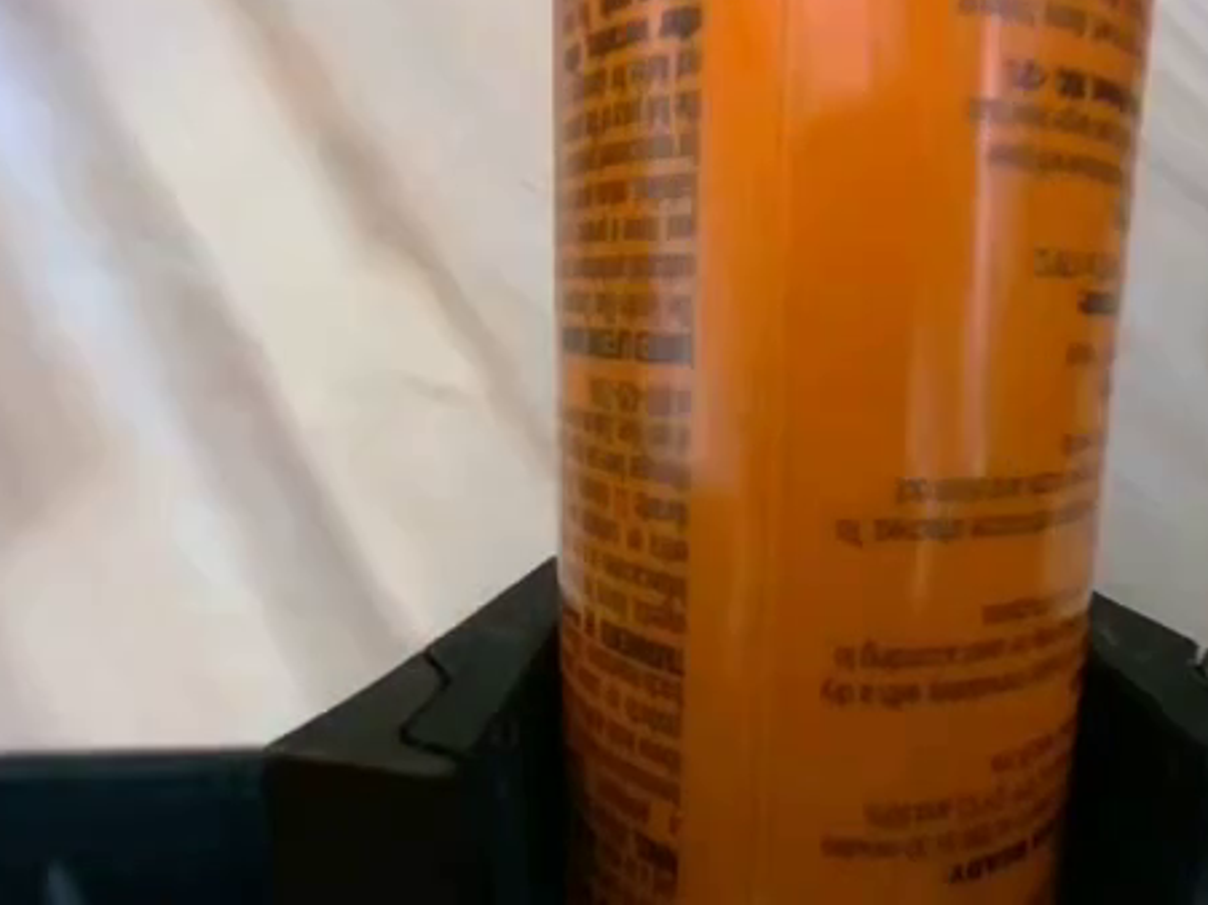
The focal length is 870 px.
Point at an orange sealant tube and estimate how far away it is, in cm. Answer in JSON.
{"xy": [847, 103], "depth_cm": 5.7}
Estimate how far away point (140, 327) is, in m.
0.189
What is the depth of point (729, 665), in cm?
6.2
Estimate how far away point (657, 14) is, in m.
0.061
